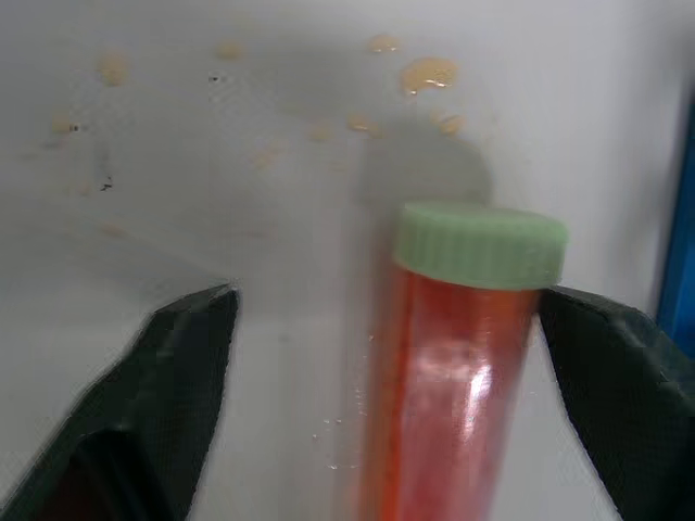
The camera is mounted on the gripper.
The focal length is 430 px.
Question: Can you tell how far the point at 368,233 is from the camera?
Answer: About 11 centimeters.

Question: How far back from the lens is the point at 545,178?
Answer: About 11 centimeters.

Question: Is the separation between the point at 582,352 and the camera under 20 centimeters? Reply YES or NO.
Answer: YES.

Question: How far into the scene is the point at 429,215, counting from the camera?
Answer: About 9 centimeters.

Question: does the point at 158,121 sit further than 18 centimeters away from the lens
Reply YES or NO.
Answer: NO.

